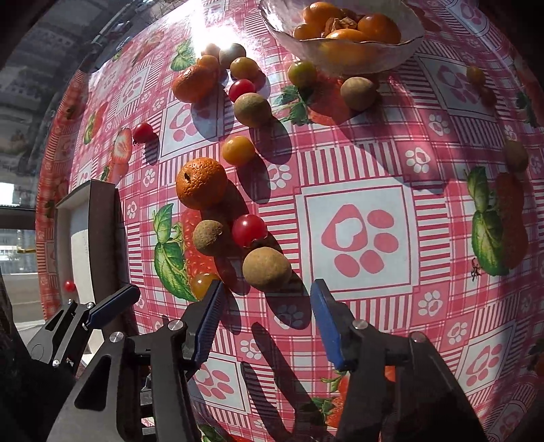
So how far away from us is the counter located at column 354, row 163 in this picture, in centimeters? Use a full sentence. Seen from the camera, the counter located at column 354, row 163 lies at a depth of 11.9 cm.
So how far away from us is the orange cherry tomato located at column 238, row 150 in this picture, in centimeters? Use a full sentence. Seen from the camera, the orange cherry tomato located at column 238, row 150 lies at a depth of 12.7 cm.
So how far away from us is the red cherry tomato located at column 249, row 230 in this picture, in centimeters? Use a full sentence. Seen from the camera, the red cherry tomato located at column 249, row 230 lies at a depth of 12.1 cm.
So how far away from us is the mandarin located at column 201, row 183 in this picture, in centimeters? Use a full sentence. Seen from the camera, the mandarin located at column 201, row 183 lies at a depth of 12.2 cm.
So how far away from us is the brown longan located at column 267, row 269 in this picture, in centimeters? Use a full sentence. Seen from the camera, the brown longan located at column 267, row 269 lies at a depth of 11.2 cm.
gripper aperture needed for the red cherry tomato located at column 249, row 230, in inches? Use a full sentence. A grasp on the red cherry tomato located at column 249, row 230 requires a jaw opening of about 0.8 in.
